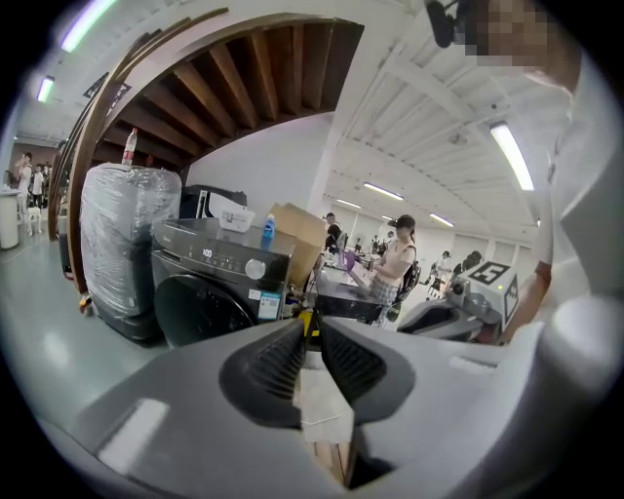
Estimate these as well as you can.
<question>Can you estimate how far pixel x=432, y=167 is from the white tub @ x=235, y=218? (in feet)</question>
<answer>~10.8 ft.</answer>
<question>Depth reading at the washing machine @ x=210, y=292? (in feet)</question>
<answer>~1.4 ft.</answer>
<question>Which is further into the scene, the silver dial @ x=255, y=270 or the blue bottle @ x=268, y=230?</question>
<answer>The blue bottle.</answer>
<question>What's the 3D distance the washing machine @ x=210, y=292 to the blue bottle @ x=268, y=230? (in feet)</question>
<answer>~1.3 ft.</answer>
